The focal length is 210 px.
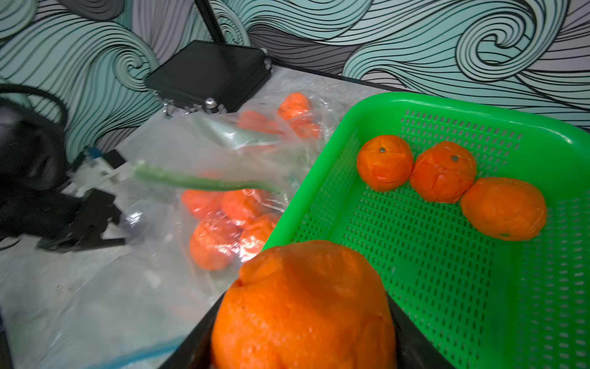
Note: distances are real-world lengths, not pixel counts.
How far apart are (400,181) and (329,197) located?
0.327 feet

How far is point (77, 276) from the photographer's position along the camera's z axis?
34.0 centimetres

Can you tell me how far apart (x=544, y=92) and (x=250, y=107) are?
1.783 feet

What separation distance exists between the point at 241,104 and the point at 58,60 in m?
0.401

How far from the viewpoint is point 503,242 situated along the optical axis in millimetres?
254

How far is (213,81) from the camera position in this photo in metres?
0.471

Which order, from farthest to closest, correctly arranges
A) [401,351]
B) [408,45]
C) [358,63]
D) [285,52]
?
[285,52] > [358,63] > [408,45] > [401,351]

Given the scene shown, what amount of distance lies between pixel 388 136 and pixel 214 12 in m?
0.686

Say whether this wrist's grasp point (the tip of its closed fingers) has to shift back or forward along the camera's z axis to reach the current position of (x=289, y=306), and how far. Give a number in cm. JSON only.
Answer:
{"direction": "back", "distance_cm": 3.4}

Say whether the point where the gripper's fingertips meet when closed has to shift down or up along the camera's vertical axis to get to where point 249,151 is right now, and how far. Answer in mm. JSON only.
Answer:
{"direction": "up", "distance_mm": 83}

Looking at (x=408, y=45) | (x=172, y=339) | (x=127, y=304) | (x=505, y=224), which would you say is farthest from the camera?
(x=408, y=45)

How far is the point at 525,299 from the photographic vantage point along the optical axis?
21.0 centimetres

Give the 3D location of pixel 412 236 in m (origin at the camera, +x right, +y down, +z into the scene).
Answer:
(0.149, 0.067, 0.278)

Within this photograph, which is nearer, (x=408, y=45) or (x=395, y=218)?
(x=395, y=218)

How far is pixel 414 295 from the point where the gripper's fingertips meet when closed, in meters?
0.214

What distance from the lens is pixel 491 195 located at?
0.753 feet

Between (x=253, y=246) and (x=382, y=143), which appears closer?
(x=253, y=246)

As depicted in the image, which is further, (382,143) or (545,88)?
(545,88)

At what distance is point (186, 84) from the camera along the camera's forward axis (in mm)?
487

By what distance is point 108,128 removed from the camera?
56.8 centimetres

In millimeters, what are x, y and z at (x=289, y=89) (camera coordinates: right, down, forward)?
(-28, -214, 511)

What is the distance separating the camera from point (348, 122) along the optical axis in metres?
0.294

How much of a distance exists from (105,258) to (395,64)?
645 millimetres

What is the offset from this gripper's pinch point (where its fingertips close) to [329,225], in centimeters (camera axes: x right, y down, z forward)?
(4.1, 0.6, 20.1)

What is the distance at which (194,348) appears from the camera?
6.2cm

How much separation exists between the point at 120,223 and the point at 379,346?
0.417 meters

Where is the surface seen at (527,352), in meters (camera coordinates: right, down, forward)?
(0.206, 0.145, 0.188)
